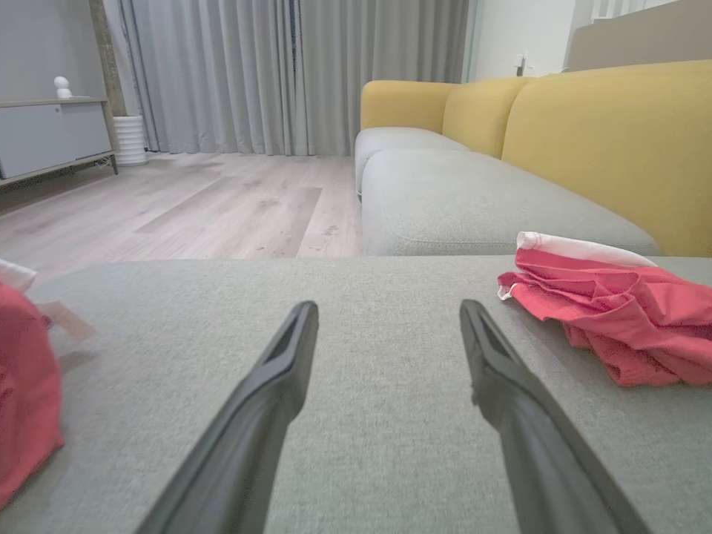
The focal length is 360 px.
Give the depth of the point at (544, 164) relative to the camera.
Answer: Looks like 120.2 centimeters.
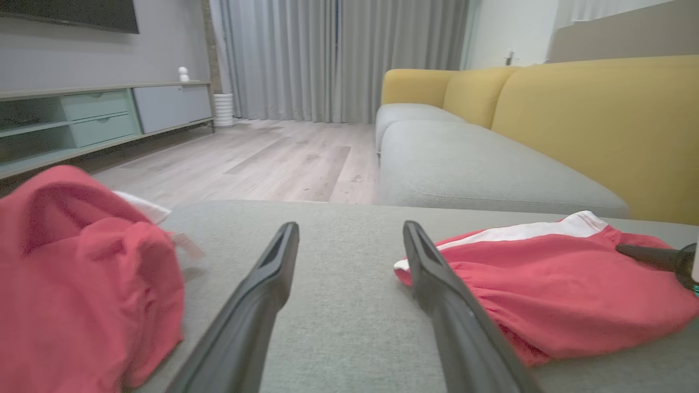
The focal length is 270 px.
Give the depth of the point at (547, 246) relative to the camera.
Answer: Looks like 25.3 centimeters.
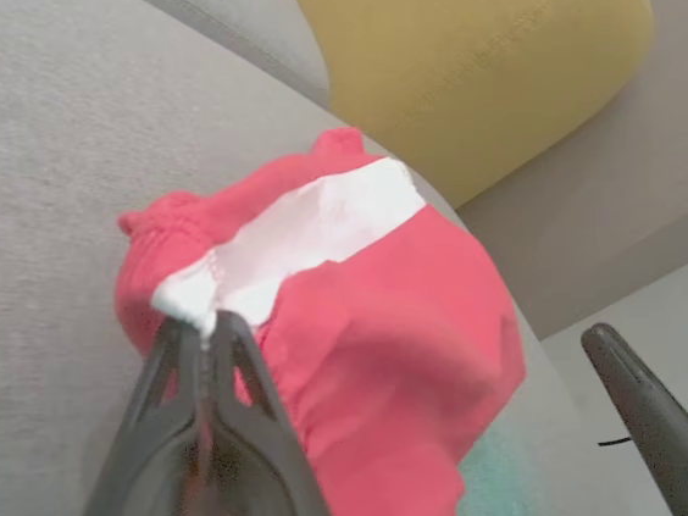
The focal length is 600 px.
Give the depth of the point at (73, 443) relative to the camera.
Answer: Looks like 15.7 centimeters.
